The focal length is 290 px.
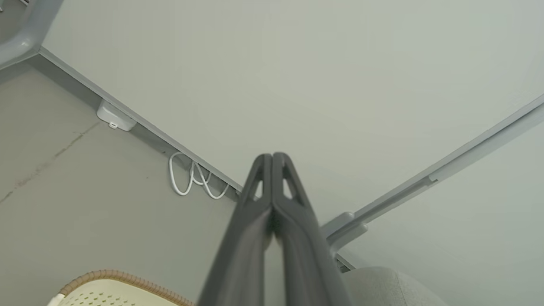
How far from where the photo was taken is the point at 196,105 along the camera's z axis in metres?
0.726

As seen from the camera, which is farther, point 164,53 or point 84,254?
point 164,53

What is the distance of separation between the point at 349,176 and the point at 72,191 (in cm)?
68.4

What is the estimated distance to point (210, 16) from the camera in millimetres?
603

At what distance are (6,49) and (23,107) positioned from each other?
121 mm

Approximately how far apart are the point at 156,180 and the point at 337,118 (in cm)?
50.0

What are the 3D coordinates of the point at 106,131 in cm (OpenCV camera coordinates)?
(-42.5, -5.7, 74.4)

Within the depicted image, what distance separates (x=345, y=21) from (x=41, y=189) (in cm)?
69.5

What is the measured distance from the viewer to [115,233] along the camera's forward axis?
23.74 inches

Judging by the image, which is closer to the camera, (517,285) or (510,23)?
(510,23)

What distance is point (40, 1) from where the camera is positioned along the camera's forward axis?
58.4cm

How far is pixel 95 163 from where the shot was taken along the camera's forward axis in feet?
2.181

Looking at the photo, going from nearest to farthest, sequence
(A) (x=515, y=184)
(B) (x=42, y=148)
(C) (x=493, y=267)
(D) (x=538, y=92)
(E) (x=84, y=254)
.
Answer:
1. (E) (x=84, y=254)
2. (B) (x=42, y=148)
3. (D) (x=538, y=92)
4. (A) (x=515, y=184)
5. (C) (x=493, y=267)

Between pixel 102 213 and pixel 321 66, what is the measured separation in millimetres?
574

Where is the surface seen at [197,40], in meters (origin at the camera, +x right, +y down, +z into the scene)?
(-0.166, -0.250, 0.634)

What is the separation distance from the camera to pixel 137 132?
0.819 meters

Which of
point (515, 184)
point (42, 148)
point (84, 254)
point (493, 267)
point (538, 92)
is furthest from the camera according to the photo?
point (493, 267)

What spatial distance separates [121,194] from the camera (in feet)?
2.187

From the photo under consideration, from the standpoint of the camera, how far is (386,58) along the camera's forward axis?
2.109 feet

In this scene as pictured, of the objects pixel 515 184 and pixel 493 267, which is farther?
pixel 493 267

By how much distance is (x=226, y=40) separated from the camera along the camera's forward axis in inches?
24.89

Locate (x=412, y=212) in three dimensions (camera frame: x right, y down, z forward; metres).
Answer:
(0.456, 0.194, 0.926)

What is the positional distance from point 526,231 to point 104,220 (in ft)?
4.189
